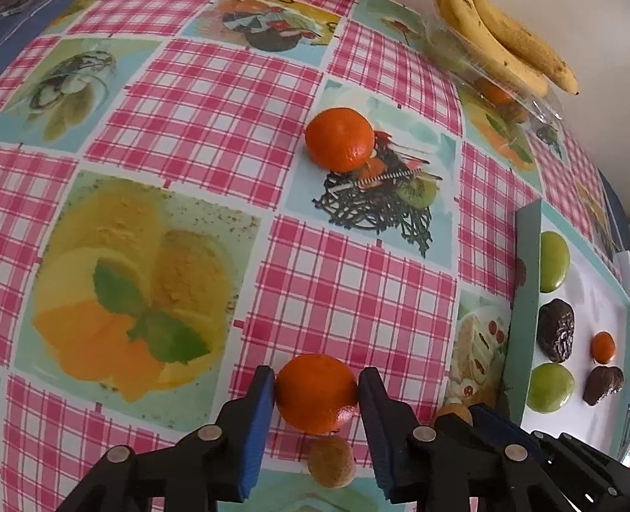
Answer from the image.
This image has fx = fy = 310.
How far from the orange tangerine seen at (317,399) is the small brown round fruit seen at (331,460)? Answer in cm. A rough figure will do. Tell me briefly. Estimated: 4 cm.
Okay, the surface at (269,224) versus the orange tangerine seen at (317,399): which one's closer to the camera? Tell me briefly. The orange tangerine seen at (317,399) sits closer.
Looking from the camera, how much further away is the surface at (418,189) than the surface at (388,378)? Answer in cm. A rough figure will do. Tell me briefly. That's about 4 cm.
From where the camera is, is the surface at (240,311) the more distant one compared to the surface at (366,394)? Yes
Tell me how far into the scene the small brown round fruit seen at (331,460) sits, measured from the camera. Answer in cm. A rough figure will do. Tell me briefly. Somewhere near 12 cm.
